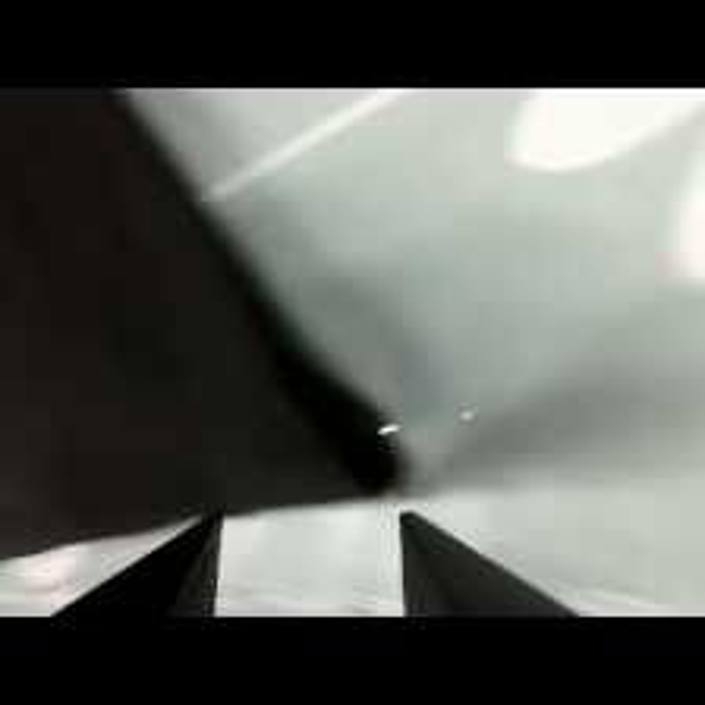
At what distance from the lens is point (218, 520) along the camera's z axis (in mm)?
187

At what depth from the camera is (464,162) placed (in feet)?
0.398

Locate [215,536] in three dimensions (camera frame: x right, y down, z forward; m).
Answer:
(-0.022, 0.036, 0.178)

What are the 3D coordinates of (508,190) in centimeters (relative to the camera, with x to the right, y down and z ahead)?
(3.4, -3.4, 12.2)

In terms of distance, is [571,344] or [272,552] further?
[272,552]

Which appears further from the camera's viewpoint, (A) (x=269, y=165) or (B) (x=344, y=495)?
(B) (x=344, y=495)

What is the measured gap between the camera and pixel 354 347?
6.31 inches

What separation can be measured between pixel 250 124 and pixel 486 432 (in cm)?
8.2

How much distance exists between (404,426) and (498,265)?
5.1cm

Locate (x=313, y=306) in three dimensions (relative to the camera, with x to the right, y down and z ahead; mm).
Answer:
(2, -19, 157)

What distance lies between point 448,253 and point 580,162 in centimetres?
2.8

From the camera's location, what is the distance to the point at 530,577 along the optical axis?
189 mm

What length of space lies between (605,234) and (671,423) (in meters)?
0.043

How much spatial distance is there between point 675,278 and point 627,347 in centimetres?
1.6

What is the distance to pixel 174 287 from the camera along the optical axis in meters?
0.172

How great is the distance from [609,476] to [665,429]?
0.060 feet

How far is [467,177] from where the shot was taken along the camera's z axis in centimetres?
12.3

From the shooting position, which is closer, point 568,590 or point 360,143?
point 360,143

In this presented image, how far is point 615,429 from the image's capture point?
145 millimetres

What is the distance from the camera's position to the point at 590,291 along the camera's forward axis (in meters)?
0.128

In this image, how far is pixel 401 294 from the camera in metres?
0.145
